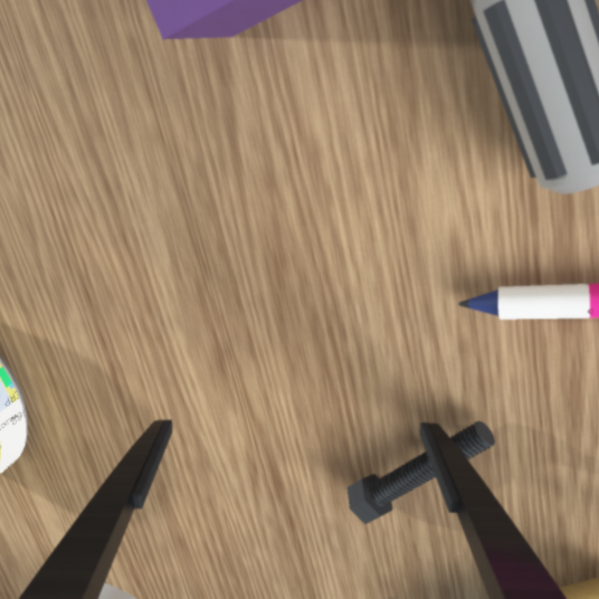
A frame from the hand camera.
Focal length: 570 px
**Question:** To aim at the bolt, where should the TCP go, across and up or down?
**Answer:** Move 0.034 m right and 0.015 m down.

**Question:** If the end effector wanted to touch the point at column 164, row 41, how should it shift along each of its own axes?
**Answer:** Looks like 0.035 m left, 0.106 m up and 0.018 m forward.

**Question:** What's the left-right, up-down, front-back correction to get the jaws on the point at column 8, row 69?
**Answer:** 0.088 m left, 0.101 m up and 0.038 m forward in the gripper frame.

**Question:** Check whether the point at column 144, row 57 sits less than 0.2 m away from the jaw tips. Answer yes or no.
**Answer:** yes

